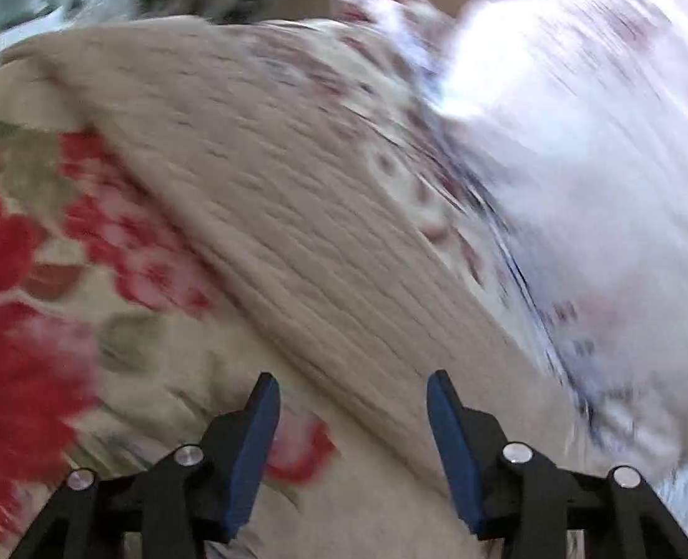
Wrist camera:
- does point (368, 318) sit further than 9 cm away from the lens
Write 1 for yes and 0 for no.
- 1
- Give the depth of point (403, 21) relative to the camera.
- Approx. 26.3 cm
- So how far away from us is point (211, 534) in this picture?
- Approx. 6.2 cm
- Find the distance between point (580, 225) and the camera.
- Approx. 22.1 cm
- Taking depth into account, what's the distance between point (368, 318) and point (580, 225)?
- Approx. 16.8 cm
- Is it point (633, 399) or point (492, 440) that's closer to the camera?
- Point (492, 440)
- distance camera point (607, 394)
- Approx. 27.0 cm
